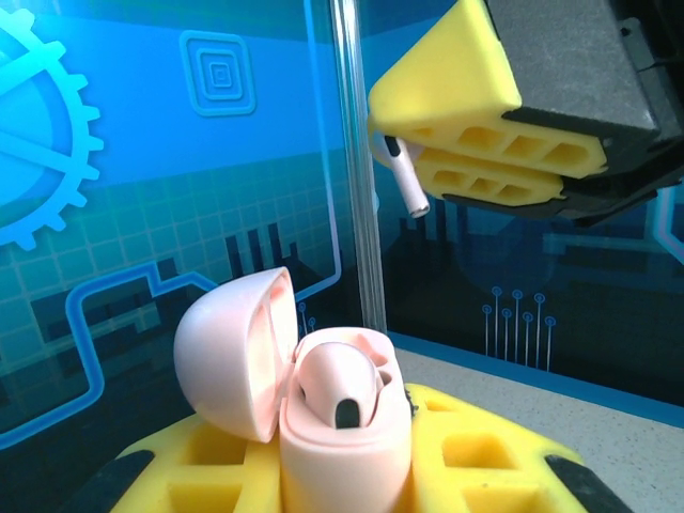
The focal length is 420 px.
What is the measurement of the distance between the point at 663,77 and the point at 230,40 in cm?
64.0

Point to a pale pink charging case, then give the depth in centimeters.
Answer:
(342, 429), 5.8 centimeters

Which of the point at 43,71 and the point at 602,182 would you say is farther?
the point at 43,71

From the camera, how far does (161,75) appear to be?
0.551m

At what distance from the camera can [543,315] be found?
0.703 metres

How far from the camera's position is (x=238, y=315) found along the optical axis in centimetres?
6.3

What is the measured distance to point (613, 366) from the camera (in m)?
0.652

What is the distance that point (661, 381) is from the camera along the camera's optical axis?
0.614 meters

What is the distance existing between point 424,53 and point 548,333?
70.9cm

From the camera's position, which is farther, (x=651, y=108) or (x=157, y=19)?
(x=157, y=19)

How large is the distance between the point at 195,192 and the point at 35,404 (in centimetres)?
32.5

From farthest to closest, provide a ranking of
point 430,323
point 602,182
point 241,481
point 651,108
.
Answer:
point 430,323 > point 602,182 > point 651,108 > point 241,481

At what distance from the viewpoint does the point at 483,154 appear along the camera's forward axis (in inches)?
4.55

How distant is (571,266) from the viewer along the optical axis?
651mm

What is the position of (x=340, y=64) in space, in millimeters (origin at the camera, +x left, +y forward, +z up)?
(3, 780, 360)

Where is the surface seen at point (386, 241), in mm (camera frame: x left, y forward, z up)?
(-93, 875, 31)

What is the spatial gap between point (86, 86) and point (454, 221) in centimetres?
59.5

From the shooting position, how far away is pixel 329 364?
61 mm
